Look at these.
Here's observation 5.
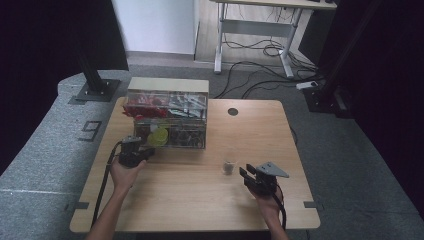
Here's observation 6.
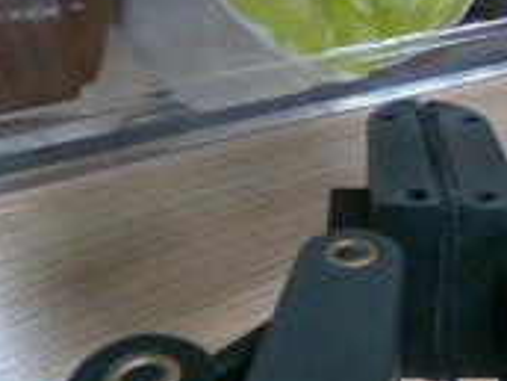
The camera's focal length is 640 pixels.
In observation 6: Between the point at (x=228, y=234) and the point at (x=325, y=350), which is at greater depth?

the point at (x=228, y=234)

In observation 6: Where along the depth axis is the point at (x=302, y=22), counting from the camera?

10.5 centimeters

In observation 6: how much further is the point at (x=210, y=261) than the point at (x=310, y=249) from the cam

8.7 centimeters

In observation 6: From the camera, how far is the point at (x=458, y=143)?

10.0 centimeters

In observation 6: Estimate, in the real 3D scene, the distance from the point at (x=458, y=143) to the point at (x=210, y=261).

8.3 centimeters

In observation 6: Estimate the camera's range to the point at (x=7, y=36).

9.8 centimeters

